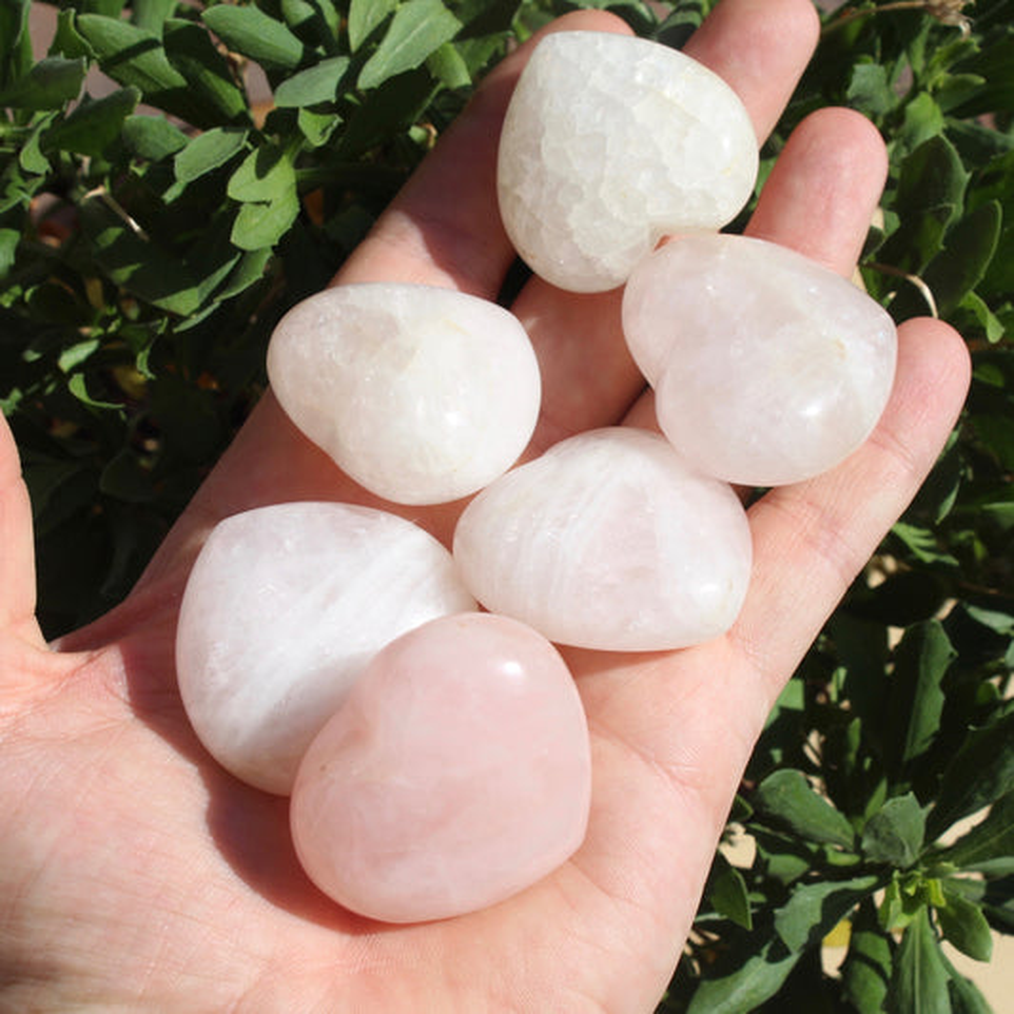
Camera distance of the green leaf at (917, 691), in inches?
Depth: 11.5 inches.
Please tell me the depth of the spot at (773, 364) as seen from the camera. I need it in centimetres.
Roughly 26.9 centimetres from the viewpoint.
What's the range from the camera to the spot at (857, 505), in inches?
I'd say 10.9 inches.
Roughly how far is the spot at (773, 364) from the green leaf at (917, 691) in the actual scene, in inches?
Close to 2.4 inches.
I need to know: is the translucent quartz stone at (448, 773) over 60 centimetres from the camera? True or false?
false
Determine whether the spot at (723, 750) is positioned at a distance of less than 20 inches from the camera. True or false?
true
